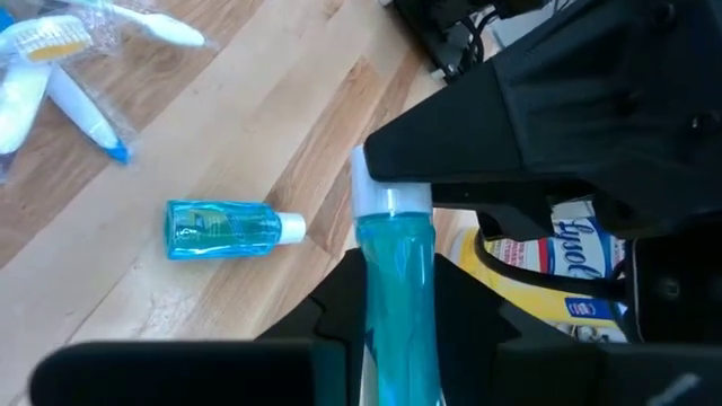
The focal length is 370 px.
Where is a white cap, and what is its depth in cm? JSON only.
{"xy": [291, 219], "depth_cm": 26.2}
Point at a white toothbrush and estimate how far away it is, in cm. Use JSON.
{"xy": [65, 94], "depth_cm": 19.0}
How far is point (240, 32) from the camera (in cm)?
27.6
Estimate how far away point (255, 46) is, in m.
0.28
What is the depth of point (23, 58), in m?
0.16
